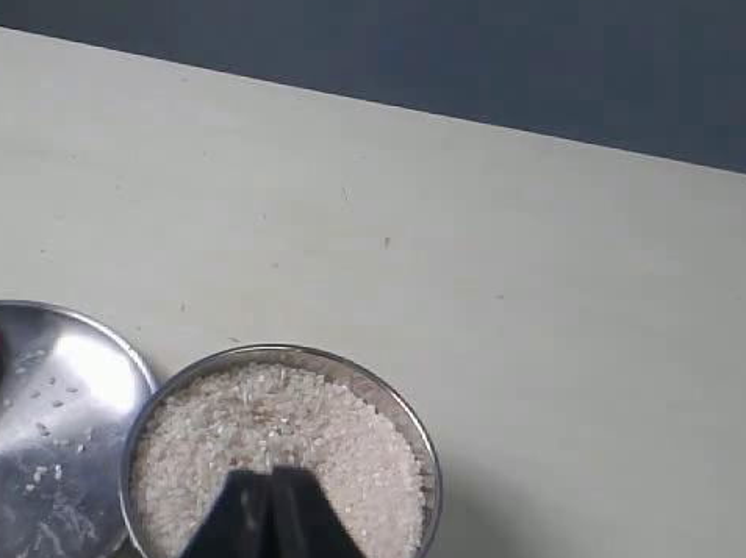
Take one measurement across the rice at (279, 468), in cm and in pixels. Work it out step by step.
Physical span ≈ 12.7 cm
Edges: (135, 459), (420, 478)
Apparent span = sqrt((420 - 135)^2 + (478 - 459)^2) = 286 px
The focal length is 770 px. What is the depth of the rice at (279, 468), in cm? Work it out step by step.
Depth = focal length * physical span / apparent span = 770 * 12.7 / 286 = 34.2 cm
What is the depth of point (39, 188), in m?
0.56
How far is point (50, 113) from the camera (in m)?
0.63
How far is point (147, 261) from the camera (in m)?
0.51
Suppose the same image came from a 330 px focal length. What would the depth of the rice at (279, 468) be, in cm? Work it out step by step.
Depth = focal length * physical span / apparent span = 330 * 12.7 / 286 = 14.7 cm
